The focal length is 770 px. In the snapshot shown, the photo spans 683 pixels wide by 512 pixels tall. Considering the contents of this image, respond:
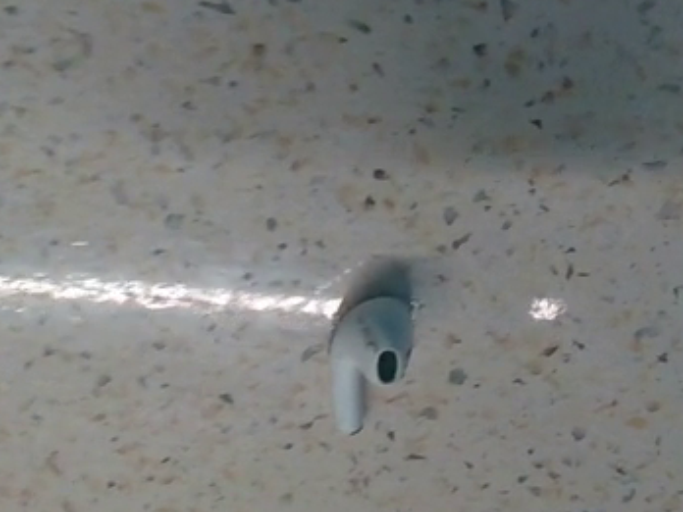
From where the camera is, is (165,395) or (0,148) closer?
(0,148)

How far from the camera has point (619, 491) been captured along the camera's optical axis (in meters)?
0.161

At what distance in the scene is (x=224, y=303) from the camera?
0.146 m

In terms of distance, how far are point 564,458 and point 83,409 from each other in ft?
0.331

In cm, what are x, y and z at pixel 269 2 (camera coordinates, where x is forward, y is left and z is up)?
(12.3, 1.1, 3.9)

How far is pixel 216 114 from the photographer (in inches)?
5.14

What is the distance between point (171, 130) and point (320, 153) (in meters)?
0.026

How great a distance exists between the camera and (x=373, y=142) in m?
0.132

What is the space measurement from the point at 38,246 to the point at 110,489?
0.199 feet

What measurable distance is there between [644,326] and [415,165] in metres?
0.053

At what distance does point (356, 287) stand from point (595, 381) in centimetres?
5.0

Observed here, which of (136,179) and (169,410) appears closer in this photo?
(136,179)

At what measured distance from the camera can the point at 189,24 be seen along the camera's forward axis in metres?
0.124

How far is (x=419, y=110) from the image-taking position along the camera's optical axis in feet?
0.424

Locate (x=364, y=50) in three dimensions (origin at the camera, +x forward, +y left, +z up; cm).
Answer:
(12.5, -0.3, 3.3)

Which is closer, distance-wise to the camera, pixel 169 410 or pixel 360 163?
pixel 360 163

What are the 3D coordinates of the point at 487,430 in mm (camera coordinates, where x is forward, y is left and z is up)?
(156, -29, -36)

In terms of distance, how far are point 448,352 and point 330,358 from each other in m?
0.023

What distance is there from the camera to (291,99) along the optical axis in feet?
0.423

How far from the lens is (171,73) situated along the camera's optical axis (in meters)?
0.128

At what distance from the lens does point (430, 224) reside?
13.8 cm
